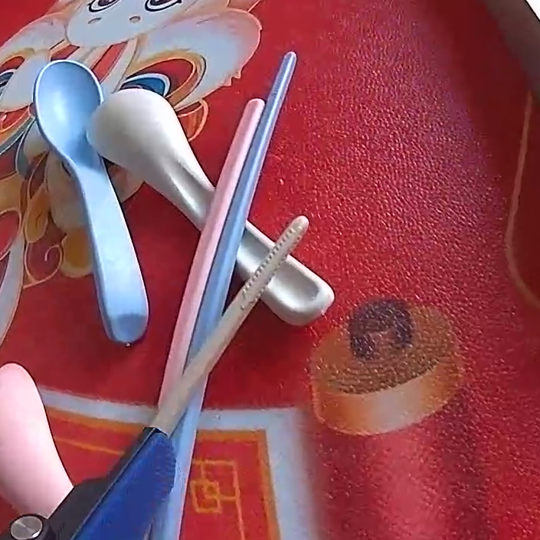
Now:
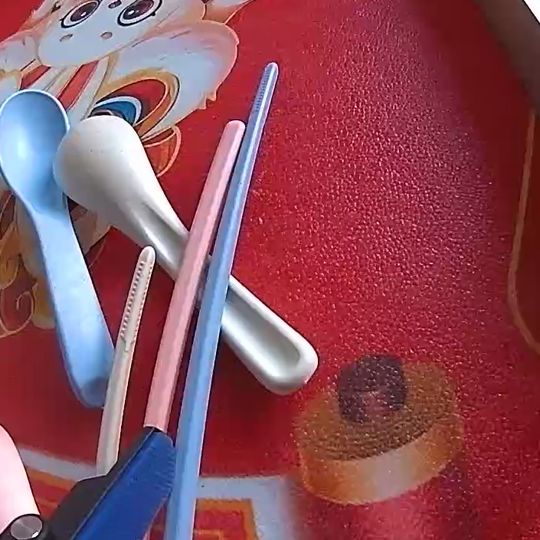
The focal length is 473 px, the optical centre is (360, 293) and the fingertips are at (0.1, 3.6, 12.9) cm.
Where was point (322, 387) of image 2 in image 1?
[336, 327]
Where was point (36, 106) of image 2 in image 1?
[72, 75]
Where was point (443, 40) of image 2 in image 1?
[450, 31]
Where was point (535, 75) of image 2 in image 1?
[533, 63]
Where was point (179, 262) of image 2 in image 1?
[205, 217]
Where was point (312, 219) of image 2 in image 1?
[328, 181]
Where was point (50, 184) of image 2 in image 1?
[85, 145]
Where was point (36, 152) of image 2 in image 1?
[73, 116]
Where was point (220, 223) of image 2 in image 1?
[239, 186]
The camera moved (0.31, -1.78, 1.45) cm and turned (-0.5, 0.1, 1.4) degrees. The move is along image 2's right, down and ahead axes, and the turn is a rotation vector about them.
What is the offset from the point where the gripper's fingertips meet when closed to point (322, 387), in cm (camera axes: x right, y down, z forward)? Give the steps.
In image 1: (336, 327)
Lens distortion: small
Without the rotation = (336, 327) rotated by (0.5, -0.1, -1.4) degrees = (336, 323)
Shift in y = 323 - 387 = -64 px
Pixels from centre = 323 - 293 = 30 px
Depth = (focal length * move down - pixels from centre * move ahead) / shift = (473 * (-1.78) - 30 * 1.45) / (-64) = (-841.94 - 43.5) / (-64) = -885.44 / (-64) = 13.8 cm
Right of the camera = (x - centre x) * depth / focal length = (322 - 360) * 13.8 / 473 = -1.1 cm
Down from the camera = (y - centre y) * depth / focal length = (387 - 293) * 13.8 / 473 = 2.7 cm
Offset = (right, down, depth) - fingertips = (-1.1, 2.7, 13.8) - (0.1, 3.6, 12.9) = (-1.2, -0.9, 0.9) cm
Between the fingers? maybe
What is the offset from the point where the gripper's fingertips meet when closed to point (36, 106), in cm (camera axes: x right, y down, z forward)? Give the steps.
In image 1: (72, 75)
Lens distortion: too large to triangulate
Estimated depth ≈ 16.3 cm
Right of the camera ≈ -14.6 cm
Down from the camera ≈ -8.4 cm
Offset = (right, down, depth) - fingertips = (-14.6, -8.4, 16.3) - (0.1, 3.6, 12.9) = (-14.7, -12.0, 3.4) cm
Between the fingers? no
